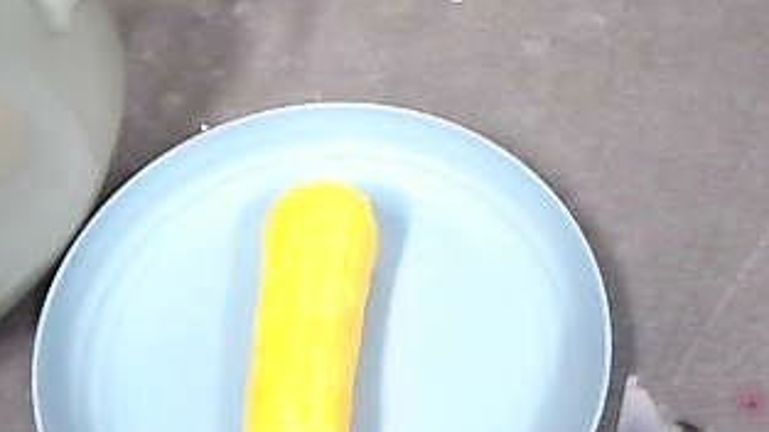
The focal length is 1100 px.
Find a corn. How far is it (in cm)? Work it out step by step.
Location: (308, 362)
Edges: (250, 360), (357, 372)
Size in the image = √((357 − 250)² + (372 − 360)²) = 108 px
Real size ≈ 3.6 cm
Depth = focal length × real size / size in the image = 1100 × 3.6 / 108 = 36.7 cm
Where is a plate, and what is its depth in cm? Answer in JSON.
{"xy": [482, 376], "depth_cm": 38.8}
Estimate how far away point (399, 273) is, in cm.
41.8
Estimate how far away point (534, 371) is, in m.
0.385
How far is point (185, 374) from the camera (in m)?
0.411
